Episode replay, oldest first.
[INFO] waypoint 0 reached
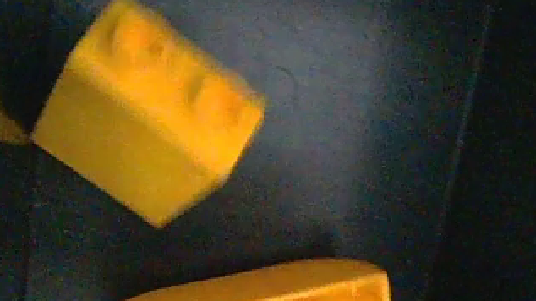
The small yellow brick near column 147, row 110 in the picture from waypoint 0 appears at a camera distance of 120 mm.
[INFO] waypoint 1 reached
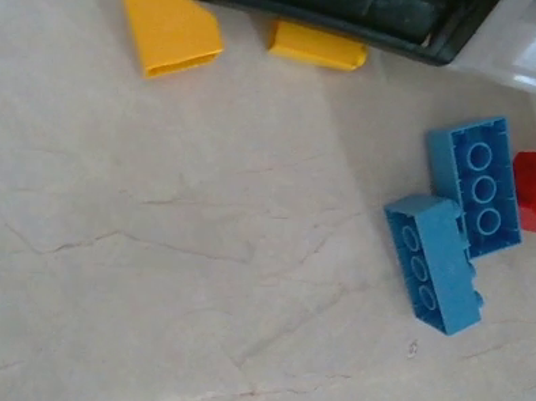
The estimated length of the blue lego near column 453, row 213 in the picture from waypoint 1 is 68 mm.
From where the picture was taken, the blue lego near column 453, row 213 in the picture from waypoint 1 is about 243 mm away.
